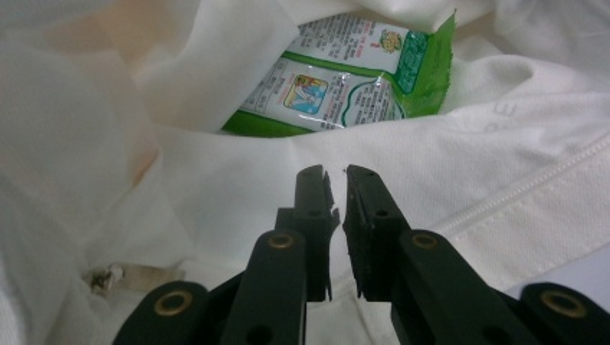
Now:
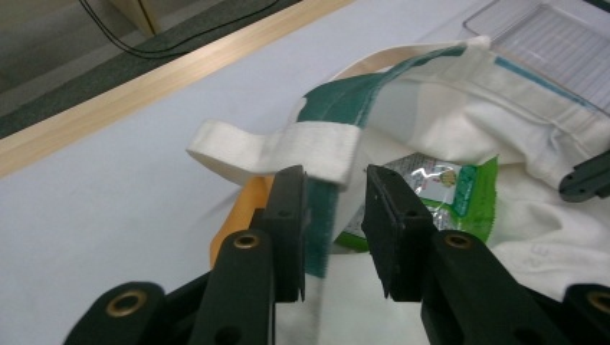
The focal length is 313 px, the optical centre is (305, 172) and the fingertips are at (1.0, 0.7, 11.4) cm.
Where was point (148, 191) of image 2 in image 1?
out of view
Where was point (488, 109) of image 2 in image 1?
out of view
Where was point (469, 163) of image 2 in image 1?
[419, 25]
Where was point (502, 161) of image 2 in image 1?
[462, 18]
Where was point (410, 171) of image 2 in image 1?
[341, 36]
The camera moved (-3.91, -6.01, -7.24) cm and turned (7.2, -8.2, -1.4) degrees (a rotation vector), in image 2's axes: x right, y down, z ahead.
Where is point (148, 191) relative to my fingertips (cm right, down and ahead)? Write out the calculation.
Same point in image 1: out of view, so can't triangulate
Depth by eye ≈ 29.2 cm
Right of the camera = (x − centre x) × depth ÷ focal length = (148 − 305) × 29.2 ÷ 313 = -14.6 cm
Down from the camera = (y − centre y) × depth ÷ focal length = (191 − 172) × 29.2 ÷ 313 = 1.8 cm
From the fingertips = (right, down, depth) − fingertips = (-14.6, 1.8, 29.2) − (1.0, 0.7, 11.4) = (-15.6, 1.1, 17.8) cm
Would the fingertips close on that exact spot? no
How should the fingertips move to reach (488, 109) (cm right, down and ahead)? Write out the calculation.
Same point in image 1: out of view, so can't triangulate
Depth by eye ≈ 25.4 cm
Right of the camera ≈ 15.0 cm
Down from the camera ≈ -5.2 cm
From the fingertips = (right, down, depth) − fingertips = (15.0, -5.2, 25.4) − (1.0, 0.7, 11.4) = (14.0, -5.9, 14.0) cm
Would the fingertips close on that exact spot? no
